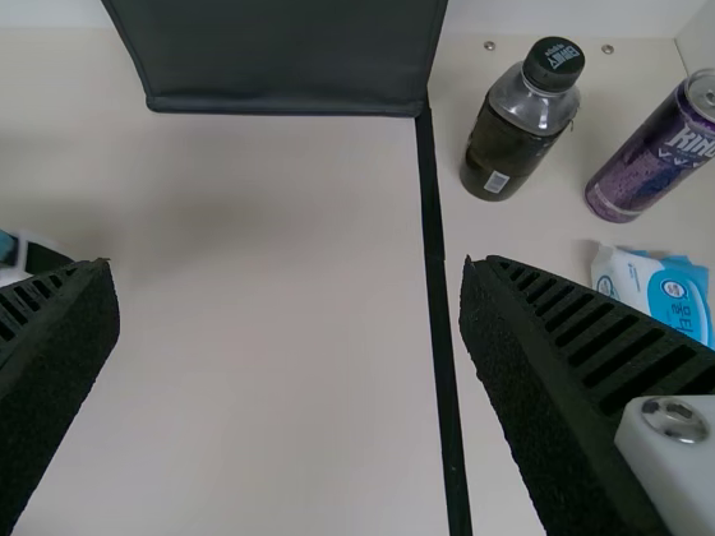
the dark bottle width across (millimeters) = 69
the dark bottle at (521, 124) to the white-blue packet at (655, 291) straight line (millimeters) = 175
